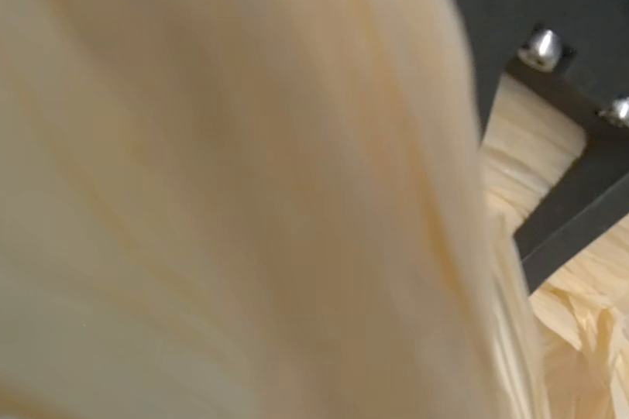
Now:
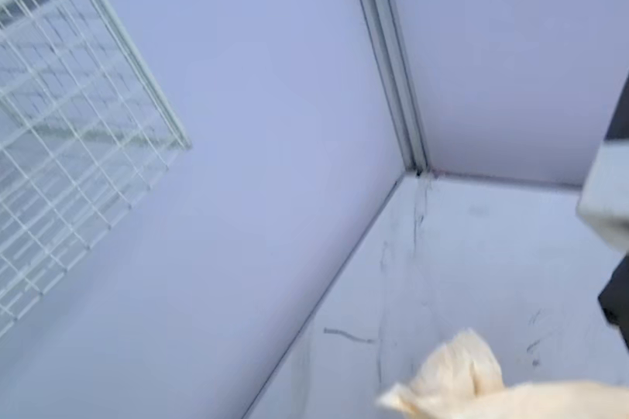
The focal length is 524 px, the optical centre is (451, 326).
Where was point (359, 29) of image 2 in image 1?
out of view
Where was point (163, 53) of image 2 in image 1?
out of view
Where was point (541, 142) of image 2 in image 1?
out of view
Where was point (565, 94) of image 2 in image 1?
out of view
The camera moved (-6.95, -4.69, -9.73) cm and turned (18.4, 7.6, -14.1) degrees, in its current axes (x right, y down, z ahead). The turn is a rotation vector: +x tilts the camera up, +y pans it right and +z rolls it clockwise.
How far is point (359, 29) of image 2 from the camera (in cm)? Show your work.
In image 1: out of view, so can't triangulate
Estimated depth: about 64.7 cm
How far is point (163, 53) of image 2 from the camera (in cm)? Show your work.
In image 1: out of view, so can't triangulate
Estimated depth: about 42.7 cm
